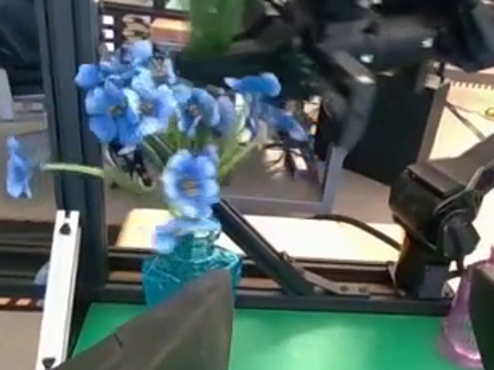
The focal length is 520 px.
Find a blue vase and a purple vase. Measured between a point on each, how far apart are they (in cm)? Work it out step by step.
Blue vase: pixel (180, 266), depth ≈ 44.1 cm
Purple vase: pixel (459, 346), depth ≈ 49.9 cm
Difference across the image ≈ 26.9 cm
Depth difference = 49.9 - 44.1 = 5.8 cm
Total distance = sqrt(difference across the image^2 + depth difference^2) = sqrt(26.9^2 + 5.8^2) = 27.5 cm
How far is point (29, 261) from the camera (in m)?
0.542
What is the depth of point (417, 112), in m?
2.453
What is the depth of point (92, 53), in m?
0.409
